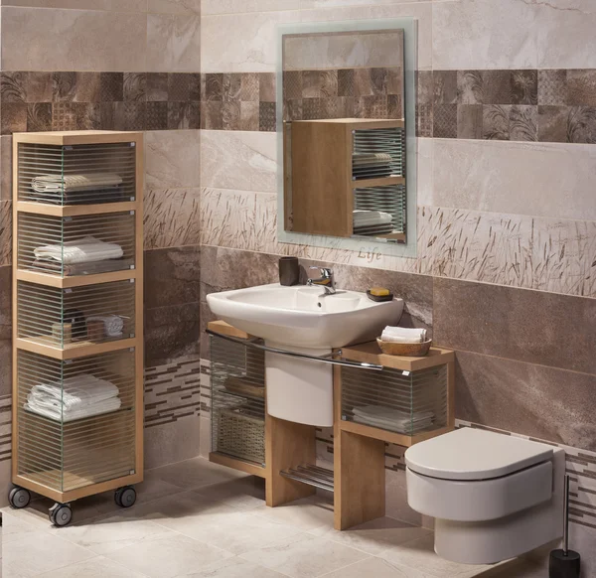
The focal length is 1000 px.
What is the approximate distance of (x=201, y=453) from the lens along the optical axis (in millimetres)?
5188

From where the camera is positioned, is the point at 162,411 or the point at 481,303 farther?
the point at 162,411

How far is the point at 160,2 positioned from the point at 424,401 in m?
2.26

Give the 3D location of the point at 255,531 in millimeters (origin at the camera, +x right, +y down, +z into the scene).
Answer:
(-175, 1009, 4156)

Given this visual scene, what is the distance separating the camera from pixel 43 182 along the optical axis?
13.5ft

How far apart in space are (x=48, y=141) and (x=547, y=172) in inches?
77.3

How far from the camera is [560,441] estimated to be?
367 centimetres

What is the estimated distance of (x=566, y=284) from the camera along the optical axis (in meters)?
3.58

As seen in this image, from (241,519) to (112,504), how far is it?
2.00 feet

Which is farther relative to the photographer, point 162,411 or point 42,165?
point 162,411

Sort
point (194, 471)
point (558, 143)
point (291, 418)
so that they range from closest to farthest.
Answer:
point (558, 143) → point (291, 418) → point (194, 471)

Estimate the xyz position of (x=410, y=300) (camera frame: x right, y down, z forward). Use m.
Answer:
(0.47, 0.05, 4.13)

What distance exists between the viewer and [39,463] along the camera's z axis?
14.3 ft

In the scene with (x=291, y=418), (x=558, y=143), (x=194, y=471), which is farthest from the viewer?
(x=194, y=471)

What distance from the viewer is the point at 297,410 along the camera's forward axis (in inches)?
163

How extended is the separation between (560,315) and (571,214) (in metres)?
0.37

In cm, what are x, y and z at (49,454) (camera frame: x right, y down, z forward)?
(-107, 71, 429)

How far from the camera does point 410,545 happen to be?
3994 mm

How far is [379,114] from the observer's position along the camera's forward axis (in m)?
4.07

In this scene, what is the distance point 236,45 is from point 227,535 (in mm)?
2247

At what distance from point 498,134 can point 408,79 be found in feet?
1.55

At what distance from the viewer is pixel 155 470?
4.93m

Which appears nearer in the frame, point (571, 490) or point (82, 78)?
point (571, 490)
